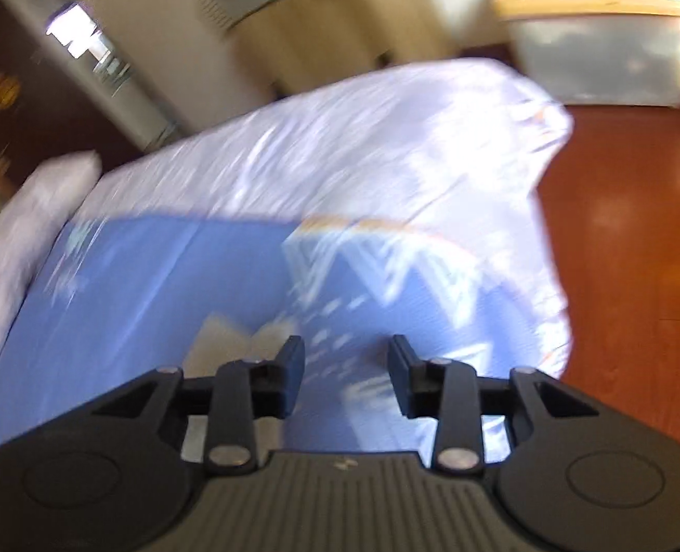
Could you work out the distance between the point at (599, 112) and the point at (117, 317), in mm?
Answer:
Just about 1031 mm.
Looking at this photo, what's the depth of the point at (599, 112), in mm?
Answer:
Somewhere near 718 mm.
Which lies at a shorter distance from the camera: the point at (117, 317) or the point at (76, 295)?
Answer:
The point at (117, 317) is closer.
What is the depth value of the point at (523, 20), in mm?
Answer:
Roughly 629 mm from the viewpoint.
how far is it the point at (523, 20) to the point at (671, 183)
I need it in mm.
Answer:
467 mm or so.
